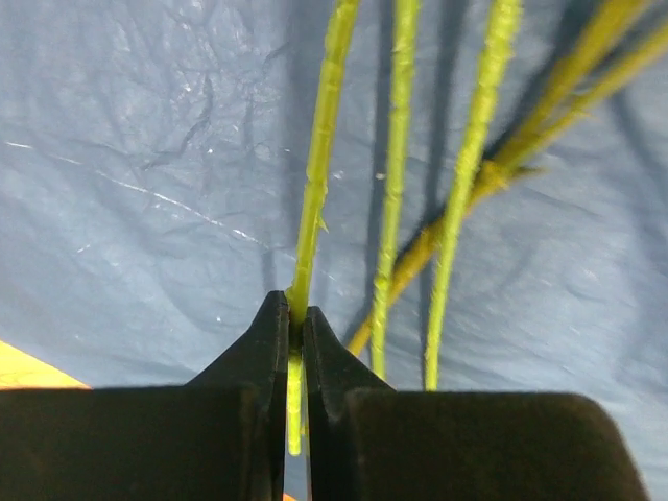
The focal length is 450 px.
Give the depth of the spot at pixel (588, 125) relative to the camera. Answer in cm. 12.6 centimeters
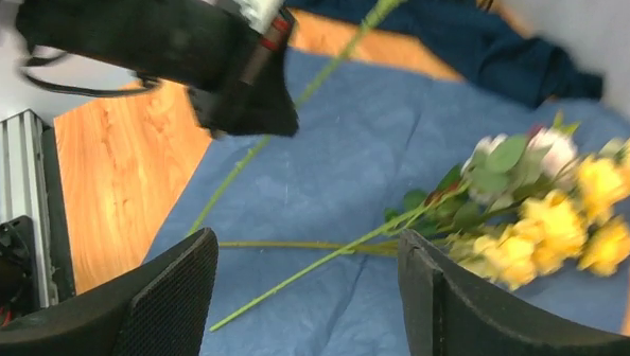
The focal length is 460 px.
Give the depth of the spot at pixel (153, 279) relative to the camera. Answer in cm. 9.9 centimeters
